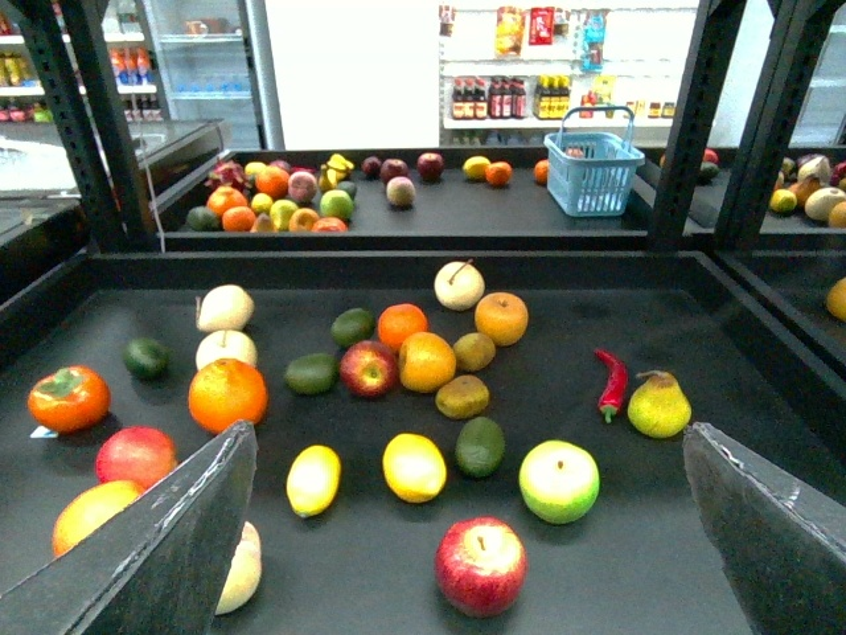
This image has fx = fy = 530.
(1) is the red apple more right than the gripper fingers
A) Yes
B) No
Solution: A
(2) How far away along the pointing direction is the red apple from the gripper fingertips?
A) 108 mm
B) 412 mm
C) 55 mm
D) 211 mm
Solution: D
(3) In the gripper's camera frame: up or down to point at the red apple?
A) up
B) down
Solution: B
